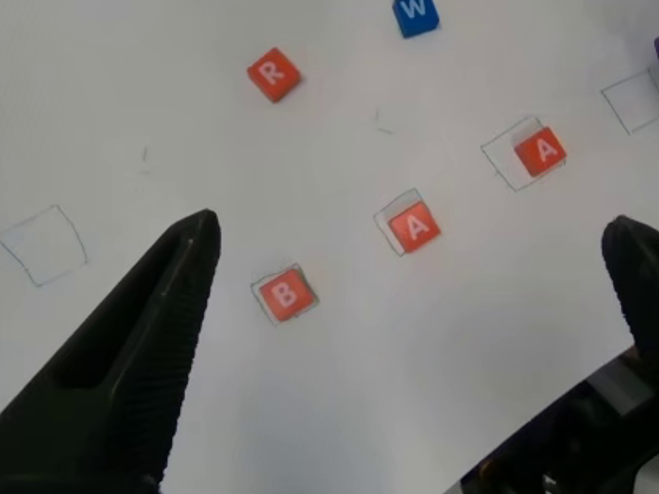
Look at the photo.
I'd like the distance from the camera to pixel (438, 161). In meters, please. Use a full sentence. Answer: The range from the camera to pixel (438, 161) is 0.414 meters.
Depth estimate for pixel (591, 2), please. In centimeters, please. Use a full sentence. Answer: The range from the camera to pixel (591, 2) is 43.3 centimeters.
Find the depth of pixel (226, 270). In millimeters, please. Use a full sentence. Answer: The distance from the camera to pixel (226, 270) is 399 millimeters.
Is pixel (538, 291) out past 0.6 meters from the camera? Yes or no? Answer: No.
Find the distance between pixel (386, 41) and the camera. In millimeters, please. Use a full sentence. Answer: Looking through the camera, pixel (386, 41) is about 422 millimeters away.
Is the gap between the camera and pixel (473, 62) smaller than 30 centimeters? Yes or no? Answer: No.
